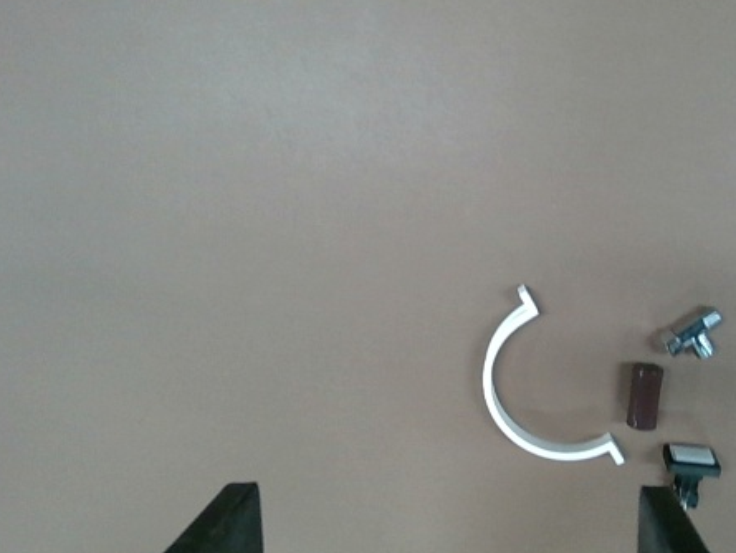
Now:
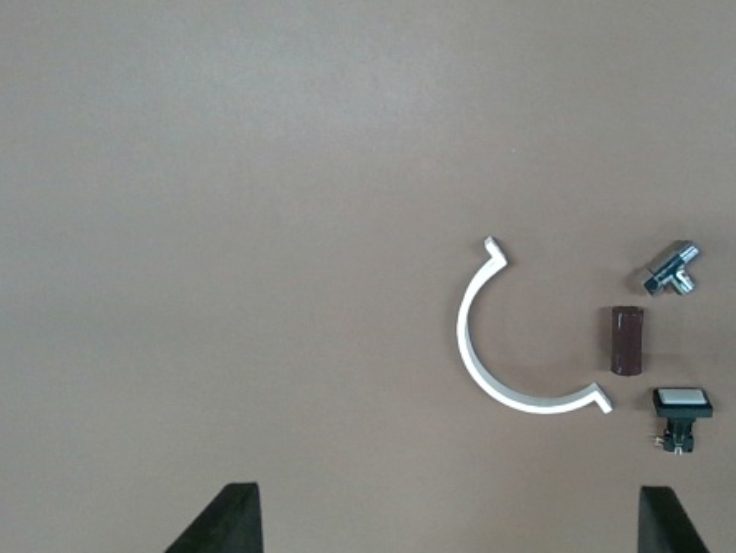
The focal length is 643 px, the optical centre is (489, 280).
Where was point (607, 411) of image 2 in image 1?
[620, 462]
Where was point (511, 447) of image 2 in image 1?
[522, 488]
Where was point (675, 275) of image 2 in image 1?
[697, 339]
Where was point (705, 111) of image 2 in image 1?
out of view
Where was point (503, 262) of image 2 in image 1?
[534, 311]
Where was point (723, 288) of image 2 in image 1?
out of view
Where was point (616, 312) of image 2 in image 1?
[636, 368]
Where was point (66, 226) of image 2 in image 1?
[106, 234]
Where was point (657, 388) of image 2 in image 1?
[668, 444]
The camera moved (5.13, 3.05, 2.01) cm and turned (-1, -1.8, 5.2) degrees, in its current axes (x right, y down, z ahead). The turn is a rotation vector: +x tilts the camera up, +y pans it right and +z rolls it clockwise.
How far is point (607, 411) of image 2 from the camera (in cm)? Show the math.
Match in image 1: (620, 462)
Lens distortion: small
Without the rotation = (620, 462) rotated by (1, 1.8, -5.2) degrees = (656, 438)
Disparity in x = 656 − 607 = 49 px
Pixels from centre = 656 − 489 = 167 px
Depth = (focal length × move right − pixels from centre × move ahead) / disparity = (643 × 5.13 − 167 × 2.01) / 49 = (3298.59 − 335.67) / 49 = 2962.92 / 49 = 60.5 cm
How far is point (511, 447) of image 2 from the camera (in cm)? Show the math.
Match in image 1: (522, 488)
Lens distortion: small
Without the rotation = (522, 488) rotated by (1, 1.8, -5.2) degrees = (560, 471)
Disparity in x = 560 − 511 = 49 px
Pixels from centre = 560 − 489 = 71 px
Depth = (focal length × move right − pixels from centre × move ahead) / disparity = (643 × 5.13 − 71 × 2.01) / 49 = (3298.59 − 142.71) / 49 = 3155.88 / 49 = 64.4 cm
